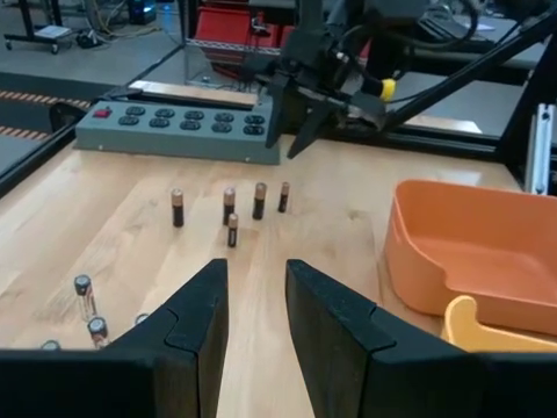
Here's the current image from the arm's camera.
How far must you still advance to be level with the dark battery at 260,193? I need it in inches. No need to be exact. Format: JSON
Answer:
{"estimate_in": 14}
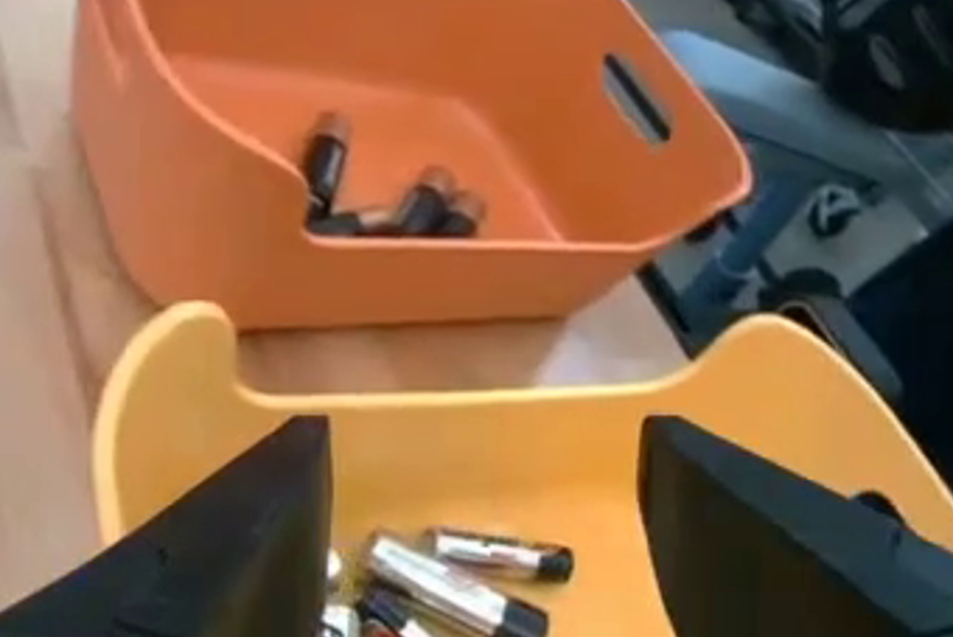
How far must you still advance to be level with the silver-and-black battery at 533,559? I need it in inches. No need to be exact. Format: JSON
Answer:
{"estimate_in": 4}
